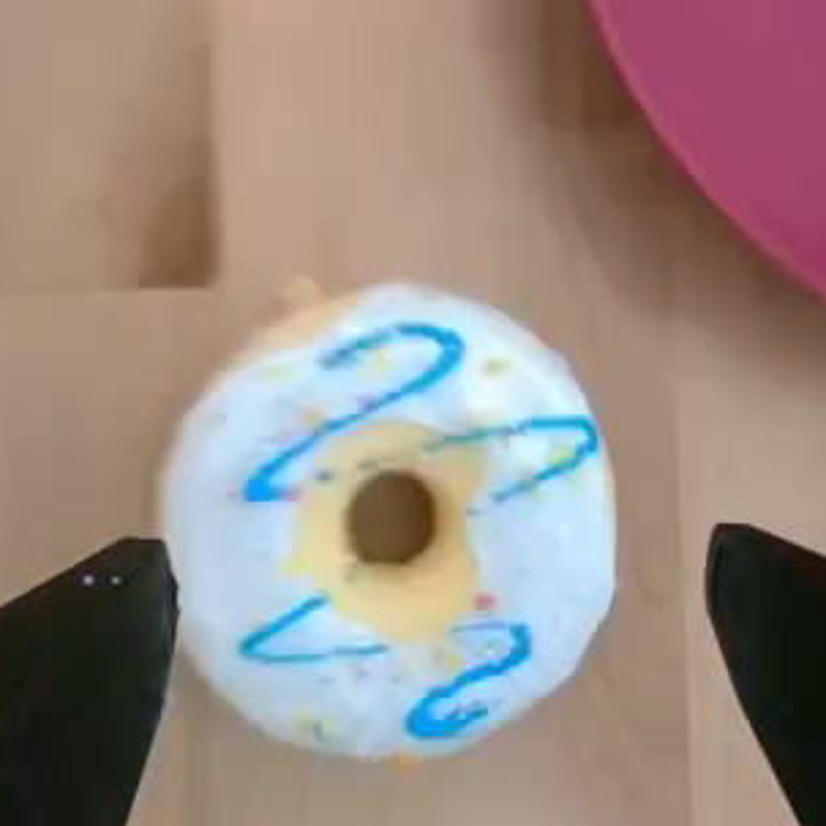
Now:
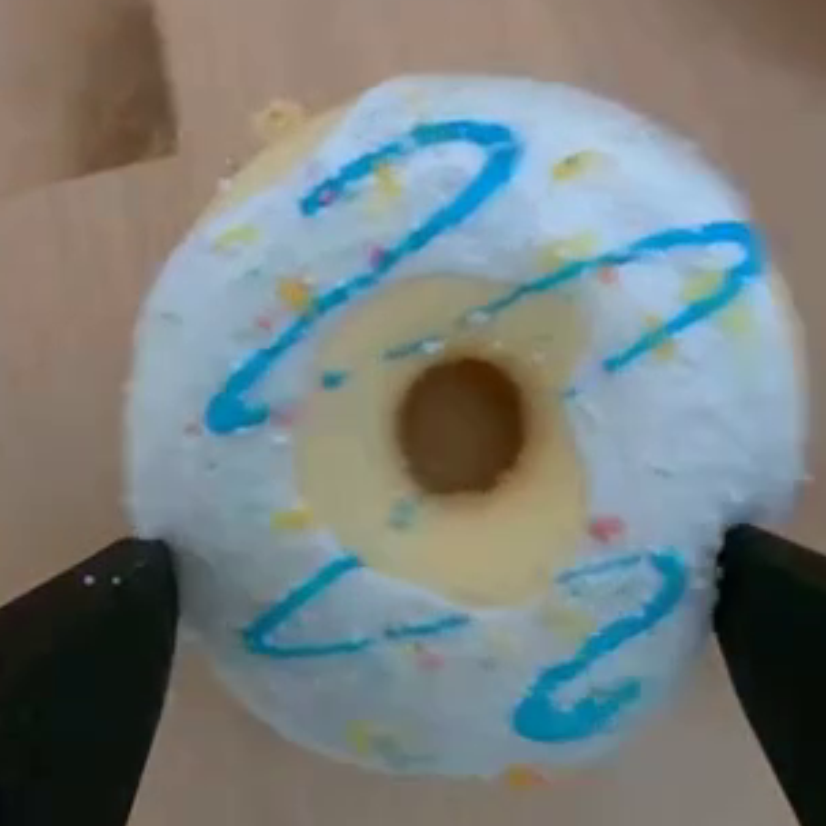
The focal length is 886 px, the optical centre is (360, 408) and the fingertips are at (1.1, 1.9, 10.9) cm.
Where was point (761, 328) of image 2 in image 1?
[593, 488]
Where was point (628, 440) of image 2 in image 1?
[504, 547]
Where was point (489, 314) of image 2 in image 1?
[428, 451]
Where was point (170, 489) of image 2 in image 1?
[205, 536]
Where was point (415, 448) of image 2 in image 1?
[358, 528]
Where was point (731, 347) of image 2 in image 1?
[574, 497]
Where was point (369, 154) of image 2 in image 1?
[370, 336]
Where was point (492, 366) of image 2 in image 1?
[420, 483]
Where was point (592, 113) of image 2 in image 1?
[509, 334]
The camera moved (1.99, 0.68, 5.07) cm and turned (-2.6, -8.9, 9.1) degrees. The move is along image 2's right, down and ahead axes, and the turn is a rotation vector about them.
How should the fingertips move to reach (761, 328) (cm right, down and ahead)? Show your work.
Match in image 1: (593, 488)
Lens distortion: small
Without the rotation = (593, 488) rotated by (2.6, 8.9, -9.1) degrees = (754, 400)
Shift in y = 400 - 328 = 72 px
Pixels from centre = 400 - 408 = -8 px
Depth = (focal length * move down - pixels from centre * move ahead) / shift = (886 * 0.68 - (-8) * 5.07) / 72 = (602.48 - (-40.56)) / 72 = 643.04 / 72 = 8.9 cm
Right of the camera = (x - centre x) * depth / focal length = (761 - 360) * 8.9 / 886 = 4.0 cm
Down from the camera = (y - centre y) * depth / focal length = (328 - 408) * 8.9 / 886 = -0.8 cm
Offset = (right, down, depth) - fingertips = (4.0, -0.8, 8.9) - (1.1, 1.9, 10.9) = (2.9, -2.7, -2.0) cm
If I closed now, would that point be between the fingertips? no
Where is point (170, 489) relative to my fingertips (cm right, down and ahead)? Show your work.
Match in image 1: (205, 536)
Lens distortion: small
Without the rotation = (205, 536) rotated by (2.6, 8.9, -9.1) degrees = (363, 506)
Shift in x = 363 - 170 = 193 px
Pixels from centre = 363 - 360 = 3 px
Depth = (focal length * move right - pixels from centre * move ahead) / shift = (886 * 1.99 - 3 * 5.07) / 193 = (1763.14 - 15.21) / 193 = 1747.93 / 193 = 9.1 cm
Right of the camera = (x - centre x) * depth / focal length = (170 - 360) * 9.1 / 886 = -2.0 cm
Down from the camera = (y - centre y) * depth / focal length = (489 - 408) * 9.1 / 886 = 0.8 cm
Offset = (right, down, depth) - fingertips = (-2.0, 0.8, 9.1) - (1.1, 1.9, 10.9) = (-3.1, -1.1, -1.8) cm
If I closed now, would that point be between the fingertips? maybe
